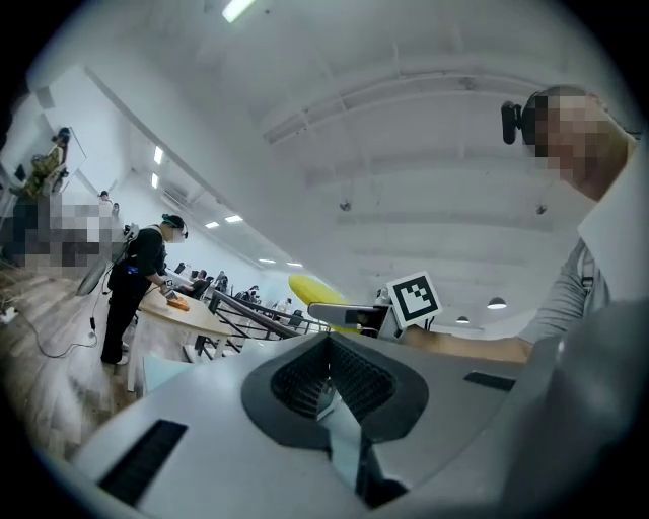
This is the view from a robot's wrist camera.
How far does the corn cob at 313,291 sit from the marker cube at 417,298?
That's roughly 0.16 meters.
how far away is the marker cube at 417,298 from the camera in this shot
I'd estimate 0.19 meters.
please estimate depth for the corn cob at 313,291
Around 0.25 meters.
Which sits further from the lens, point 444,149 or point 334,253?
Point 334,253, by depth.
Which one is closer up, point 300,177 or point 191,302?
point 191,302
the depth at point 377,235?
3.88 meters, roughly.
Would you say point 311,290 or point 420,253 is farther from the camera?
I think point 420,253.
